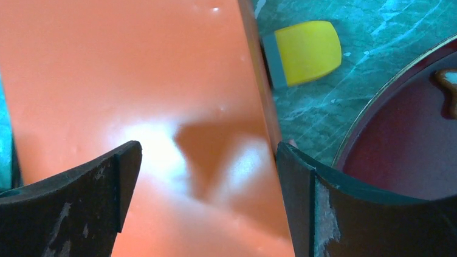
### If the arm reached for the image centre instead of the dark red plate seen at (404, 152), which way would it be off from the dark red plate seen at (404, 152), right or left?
left

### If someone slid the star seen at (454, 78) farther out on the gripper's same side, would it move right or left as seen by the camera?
right

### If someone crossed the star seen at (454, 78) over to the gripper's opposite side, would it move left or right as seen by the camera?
left

